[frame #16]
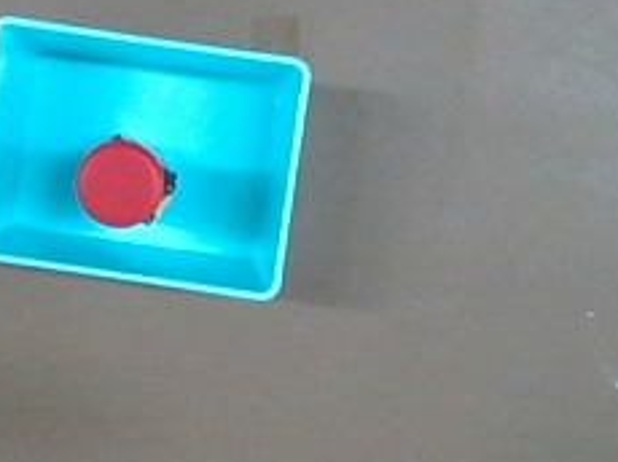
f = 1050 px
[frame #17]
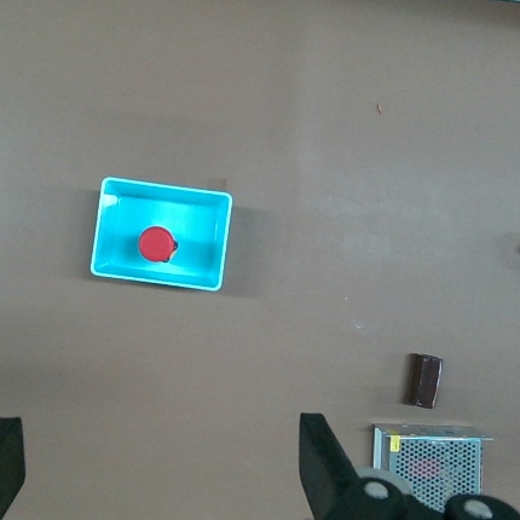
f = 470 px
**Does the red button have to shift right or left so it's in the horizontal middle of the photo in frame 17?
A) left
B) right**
B

